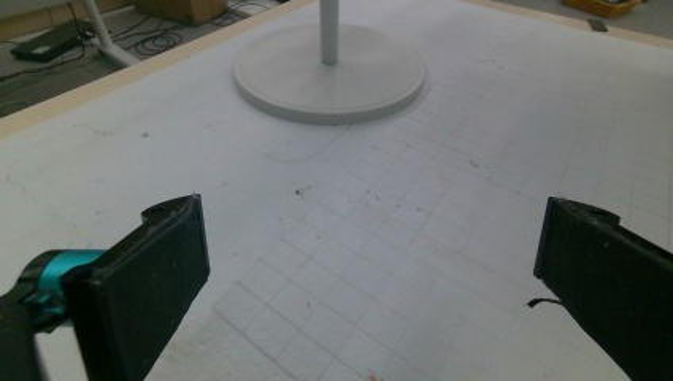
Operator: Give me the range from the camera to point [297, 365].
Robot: 17.4 centimetres.
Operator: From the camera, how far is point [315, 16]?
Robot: 50.1 centimetres.
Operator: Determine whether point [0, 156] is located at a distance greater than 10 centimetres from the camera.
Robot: Yep.
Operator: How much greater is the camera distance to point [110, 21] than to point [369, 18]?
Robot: 169.6 centimetres.
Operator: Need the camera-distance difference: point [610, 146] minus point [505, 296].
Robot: 10.1 centimetres.
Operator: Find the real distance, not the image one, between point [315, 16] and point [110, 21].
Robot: 236.9 centimetres.
